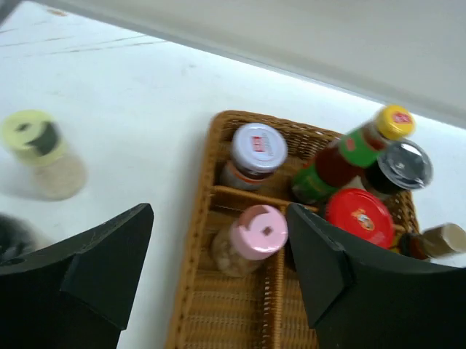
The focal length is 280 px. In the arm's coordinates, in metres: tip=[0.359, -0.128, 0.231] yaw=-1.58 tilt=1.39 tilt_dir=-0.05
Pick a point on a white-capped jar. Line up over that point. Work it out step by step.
White-capped jar: pixel (259, 149)
Going straight down, the gripper lands at: (184, 268)
Gap right in the image: about 0.070 m
Gap up in the image: about 0.126 m
Image right, in the arm's axes = (cos(yaw), sin(yaw)) = (cos(-1.58), sin(-1.58)) = (-0.009, -1.000)
Image up, in the arm's axes = (-sin(yaw), cos(yaw)) = (1.000, -0.009)
Move = gap right * image right + gap up * image up = 0.070 * (-0.009, -1.000) + 0.126 * (1.000, -0.009) = (0.125, -0.071) m
Goal = tip + move = (0.359, -0.128) + (0.125, -0.071) = (0.484, -0.199) m
Distance to move = sqrt(0.125^2 + (-0.071)^2) = 0.144 m
Lined up already (within 0.02 m)? 0.144 >= 0.02, so no
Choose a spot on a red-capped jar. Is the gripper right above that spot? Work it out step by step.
Red-capped jar: pixel (353, 210)
Going straight down, the gripper lands at: (184, 268)
Gap right in the image: about 0.145 m
Gap up in the image: about 0.043 m
Image right, in the arm's axes = (cos(yaw), sin(yaw)) = (cos(-1.58), sin(-1.58)) = (-0.009, -1.000)
Image up, in the arm's axes = (-sin(yaw), cos(yaw)) = (1.000, -0.009)
Move = gap right * image right + gap up * image up = 0.145 * (-0.009, -1.000) + 0.043 * (1.000, -0.009) = (0.042, -0.145) m
Goal = tip + move = (0.359, -0.128) + (0.042, -0.145) = (0.401, -0.273) m
Distance to move = sqrt(0.042^2 + (-0.145)^2) = 0.151 m
Lined up (within 0.02 m)? 0.151 >= 0.02, so no
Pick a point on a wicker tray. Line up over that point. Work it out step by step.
Wicker tray: pixel (255, 310)
Going straight down, the gripper lands at: (184, 268)
Gap right in the image: about 0.092 m
Gap up in the image: about -0.034 m
Image right, in the arm's axes = (cos(yaw), sin(yaw)) = (cos(-1.58), sin(-1.58)) = (-0.009, -1.000)
Image up, in the arm's axes = (-sin(yaw), cos(yaw)) = (1.000, -0.009)
Move = gap right * image right + gap up * image up = 0.092 * (-0.009, -1.000) + (-0.034) * (1.000, -0.009) = (-0.035, -0.092) m
Goal = tip + move = (0.359, -0.128) + (-0.035, -0.092) = (0.324, -0.220) m
Distance to move = sqrt((-0.035)^2 + (-0.092)^2) = 0.098 m
Lined up already (within 0.02 m)? 0.098 >= 0.02, so no
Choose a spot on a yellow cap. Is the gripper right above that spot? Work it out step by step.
Yellow cap: pixel (31, 136)
Going straight down, the gripper lands at: (184, 268)
Gap right in the image: about -0.157 m
Gap up in the image: about 0.105 m
Image right, in the arm's axes = (cos(yaw), sin(yaw)) = (cos(-1.58), sin(-1.58)) = (-0.009, -1.000)
Image up, in the arm's axes = (-sin(yaw), cos(yaw)) = (1.000, -0.009)
Move = gap right * image right + gap up * image up = -0.157 * (-0.009, -1.000) + 0.105 * (1.000, -0.009) = (0.106, 0.156) m
Goal = tip + move = (0.359, -0.128) + (0.106, 0.156) = (0.465, 0.028) m
Distance to move = sqrt(0.106^2 + 0.156^2) = 0.189 m
Lined up (within 0.02 m)? 0.189 >= 0.02, so no
